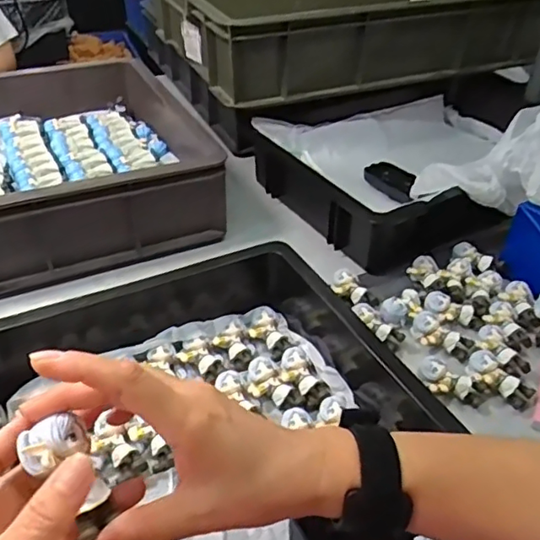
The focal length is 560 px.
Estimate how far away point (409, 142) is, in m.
0.713
